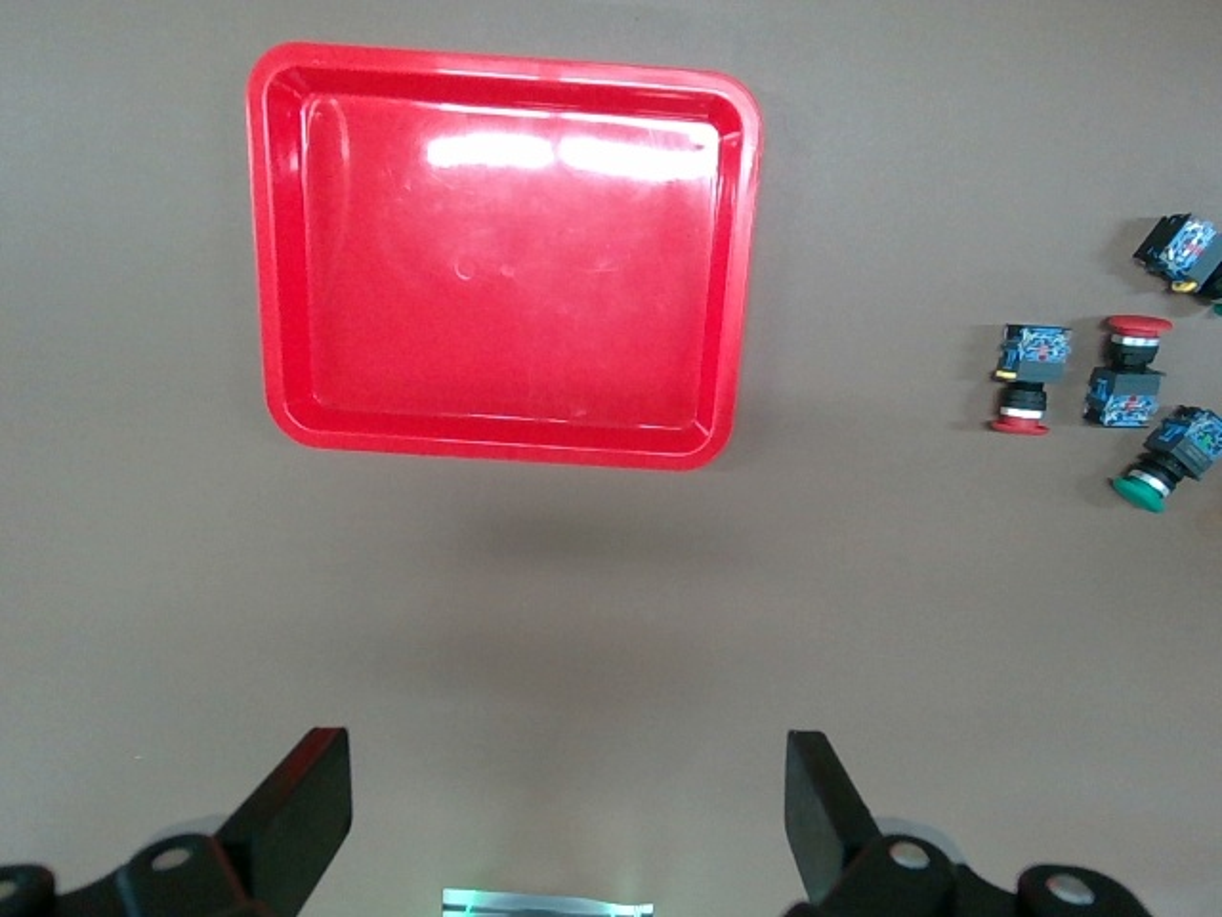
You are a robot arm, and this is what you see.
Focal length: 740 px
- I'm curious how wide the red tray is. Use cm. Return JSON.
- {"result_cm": 33.2}
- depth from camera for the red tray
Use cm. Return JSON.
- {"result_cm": 52.5}
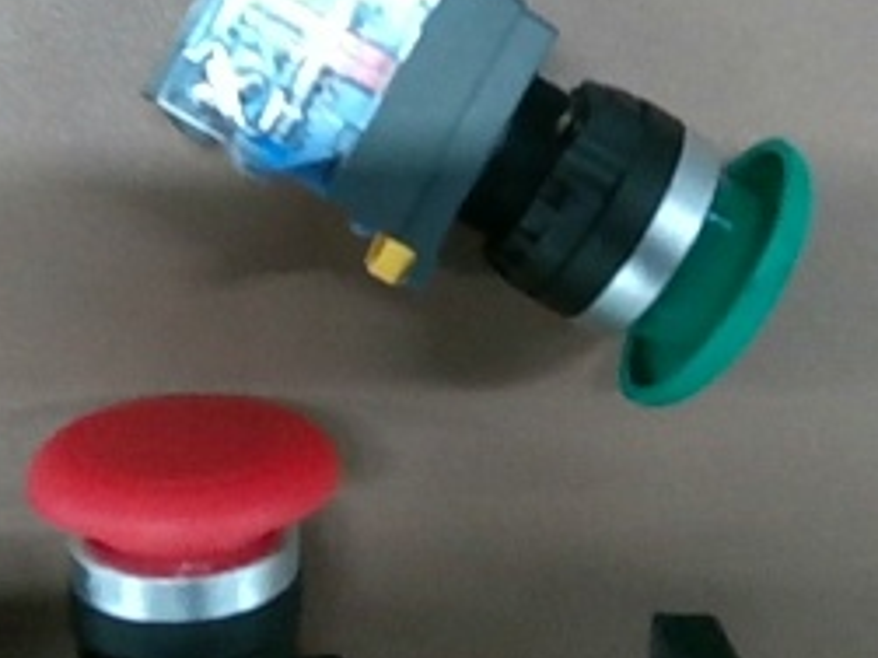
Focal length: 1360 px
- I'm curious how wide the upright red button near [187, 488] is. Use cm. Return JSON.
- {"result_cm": 3.9}
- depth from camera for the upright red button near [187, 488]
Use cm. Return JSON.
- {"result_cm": 16.6}
